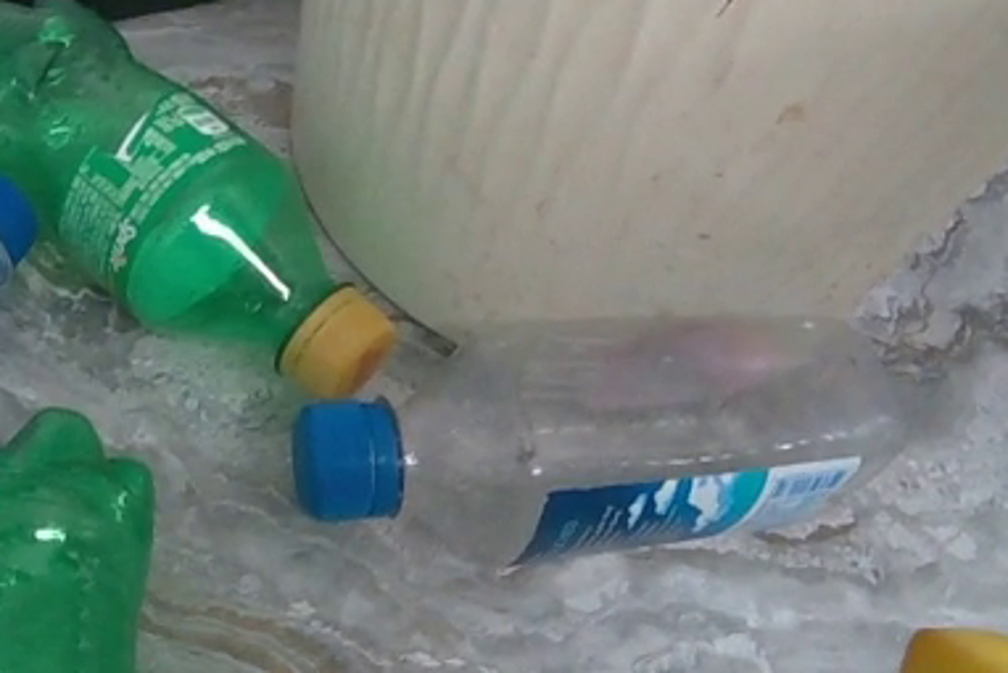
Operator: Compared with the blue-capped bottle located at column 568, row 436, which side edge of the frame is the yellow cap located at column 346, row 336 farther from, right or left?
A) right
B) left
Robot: A)
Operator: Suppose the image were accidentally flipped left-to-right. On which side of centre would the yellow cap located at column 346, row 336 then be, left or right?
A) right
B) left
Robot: A)
